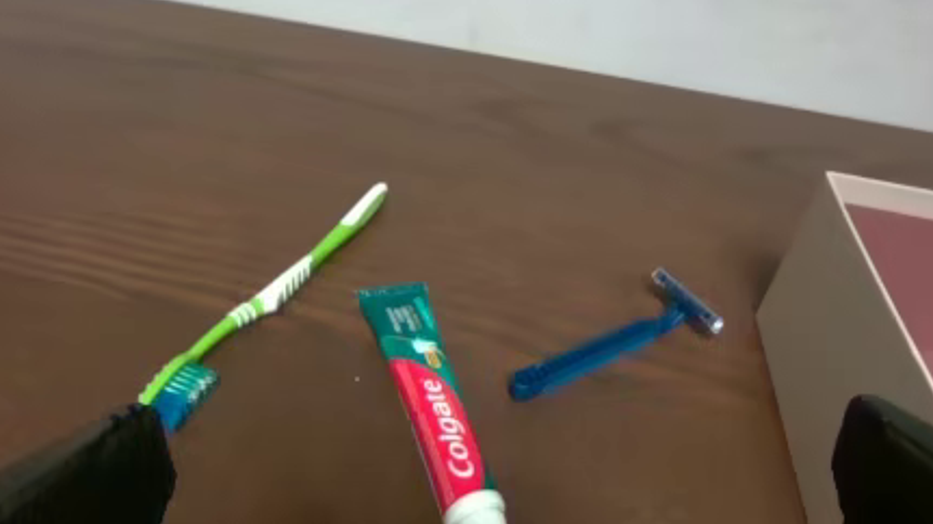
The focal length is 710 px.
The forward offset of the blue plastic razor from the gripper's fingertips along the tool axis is 0.178 meters.
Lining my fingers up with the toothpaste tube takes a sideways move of 0.041 meters to the left.
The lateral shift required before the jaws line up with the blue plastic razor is 0.038 meters to the right.
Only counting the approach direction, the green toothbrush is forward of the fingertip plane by 0.141 meters.
